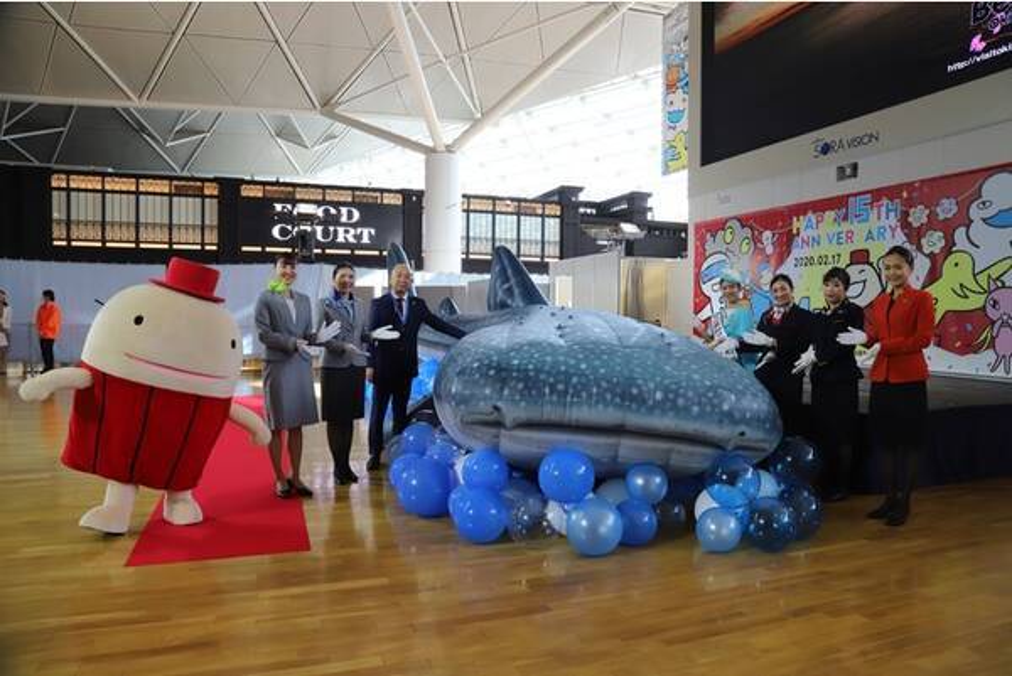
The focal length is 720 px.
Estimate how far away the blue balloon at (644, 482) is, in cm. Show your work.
Edges: (625, 484), (668, 484)
Actual span ≈ 20.4 cm
Span in pixels = 668 - 625 = 43 px
Depth = focal length · actual span / span in pixels = 720 · 20.4 / 43 = 341.6 cm
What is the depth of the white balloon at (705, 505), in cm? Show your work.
Edges: (694, 518), (719, 501)
Actual span ≈ 14.6 cm
Span in pixels = √((719 - 694)² + (518 - 501)²) = 30 px
Depth = focal length · actual span / span in pixels = 720 · 14.6 / 30 = 350.4 cm
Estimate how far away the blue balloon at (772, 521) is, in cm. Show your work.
Edges: (772, 497), (772, 551)
Actual span ≈ 24.5 cm
Span in pixels = 551 - 497 = 54 px
Depth = focal length · actual span / span in pixels = 720 · 24.5 / 54 = 326.7 cm
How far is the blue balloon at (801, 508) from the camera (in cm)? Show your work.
Edges: (792, 484), (811, 535)
Actual span ≈ 26.4 cm
Span in pixels = √((811 - 792)² + (535 - 484)²) = 54 px
Depth = focal length · actual span / span in pixels = 720 · 26.4 / 54 = 352.0 cm
